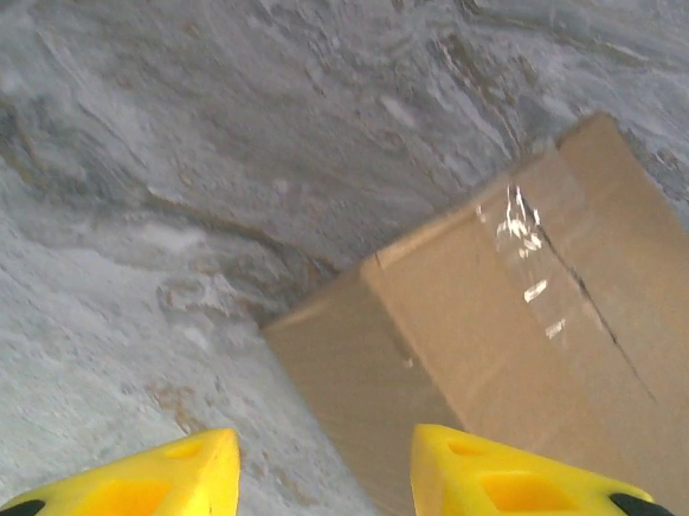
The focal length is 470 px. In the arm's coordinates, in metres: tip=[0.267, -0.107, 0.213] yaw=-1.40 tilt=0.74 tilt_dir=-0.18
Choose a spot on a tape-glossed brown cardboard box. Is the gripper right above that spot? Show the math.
Tape-glossed brown cardboard box: pixel (521, 323)
Spot straight below the gripper: (224, 409)
Gap right in the image: about 0.080 m
Gap up in the image: about 0.033 m
Image right, in the arm's axes = (cos(yaw), sin(yaw)) = (cos(-1.40), sin(-1.40)) = (0.170, -0.985)
Image up, in the arm's axes = (-sin(yaw), cos(yaw)) = (0.985, 0.170)
Move = gap right * image right + gap up * image up = 0.080 * (0.170, -0.985) + 0.033 * (0.985, 0.170) = (0.046, -0.073) m
Target = tip + move = (0.267, -0.107) + (0.046, -0.073) = (0.313, -0.180) m
Distance to move = sqrt(0.046^2 + (-0.073)^2) = 0.086 m
Lined up (within 0.02 m)? 0.086 >= 0.02, so no
